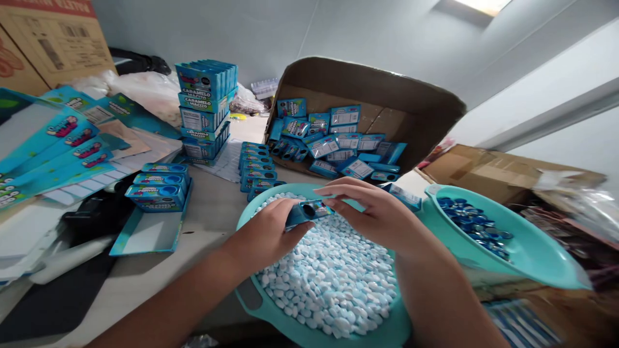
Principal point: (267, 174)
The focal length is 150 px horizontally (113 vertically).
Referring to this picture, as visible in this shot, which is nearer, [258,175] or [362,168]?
[258,175]

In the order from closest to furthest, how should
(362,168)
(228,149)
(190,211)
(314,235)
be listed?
(314,235) < (190,211) < (362,168) < (228,149)

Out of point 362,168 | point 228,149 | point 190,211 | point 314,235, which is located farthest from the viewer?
point 228,149

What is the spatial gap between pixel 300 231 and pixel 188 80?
41.2cm

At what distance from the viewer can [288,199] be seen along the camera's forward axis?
0.233 metres

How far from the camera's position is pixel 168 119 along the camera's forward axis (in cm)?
45.3

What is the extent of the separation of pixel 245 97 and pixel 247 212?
73.5 centimetres

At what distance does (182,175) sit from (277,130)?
317 millimetres

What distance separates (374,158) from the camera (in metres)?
0.552

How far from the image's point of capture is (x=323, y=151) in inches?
21.15

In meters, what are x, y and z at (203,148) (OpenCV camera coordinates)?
(-0.175, -0.095, 0.418)

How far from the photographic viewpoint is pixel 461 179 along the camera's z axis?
3.445 feet

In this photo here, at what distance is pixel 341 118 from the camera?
0.542 m

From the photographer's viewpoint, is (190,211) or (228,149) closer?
(190,211)

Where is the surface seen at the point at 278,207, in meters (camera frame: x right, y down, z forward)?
(0.015, 0.060, 0.215)

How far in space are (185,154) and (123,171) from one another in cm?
16.0

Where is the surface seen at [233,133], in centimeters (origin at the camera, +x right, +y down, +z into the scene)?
(-16.3, -26.4, 73.8)

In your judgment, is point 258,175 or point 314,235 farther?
point 258,175

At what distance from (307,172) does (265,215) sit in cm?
36.9

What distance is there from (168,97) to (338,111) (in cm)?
56.0

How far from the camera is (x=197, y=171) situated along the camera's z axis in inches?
18.19

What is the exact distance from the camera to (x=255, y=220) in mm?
206

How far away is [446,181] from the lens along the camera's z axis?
1.127 metres
